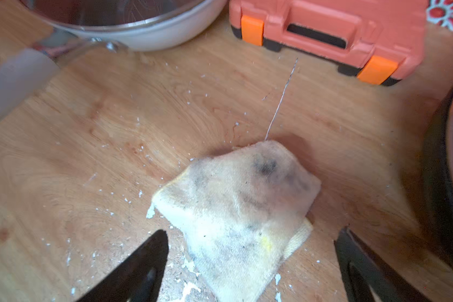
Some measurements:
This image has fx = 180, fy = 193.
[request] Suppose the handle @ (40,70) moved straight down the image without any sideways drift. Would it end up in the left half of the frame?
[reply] yes
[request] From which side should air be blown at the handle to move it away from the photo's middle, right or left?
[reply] right
